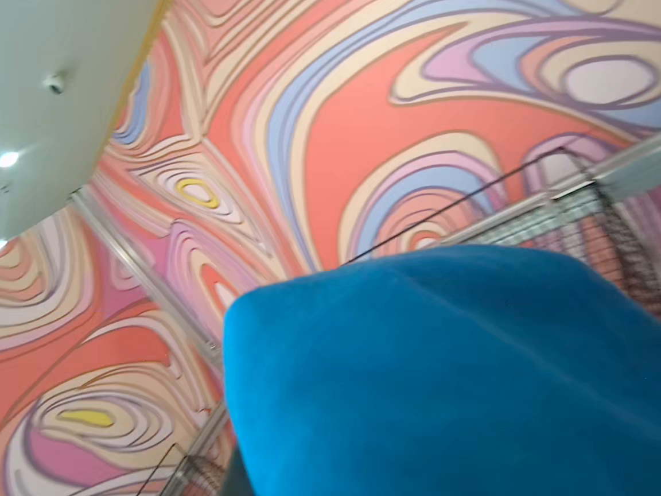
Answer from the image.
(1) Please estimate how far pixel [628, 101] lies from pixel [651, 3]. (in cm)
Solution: 7.7cm.
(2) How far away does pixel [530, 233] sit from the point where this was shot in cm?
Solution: 46.6cm.
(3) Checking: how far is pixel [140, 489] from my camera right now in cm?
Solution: 73.8cm.
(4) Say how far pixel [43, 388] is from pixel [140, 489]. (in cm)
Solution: 25.9cm.
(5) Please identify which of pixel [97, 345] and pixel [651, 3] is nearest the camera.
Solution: Pixel [651, 3].
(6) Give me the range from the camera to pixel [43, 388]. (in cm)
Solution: 67.7cm.
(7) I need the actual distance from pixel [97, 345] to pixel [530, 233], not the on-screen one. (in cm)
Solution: 79.2cm.
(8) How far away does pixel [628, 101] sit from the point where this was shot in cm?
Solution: 39.1cm.
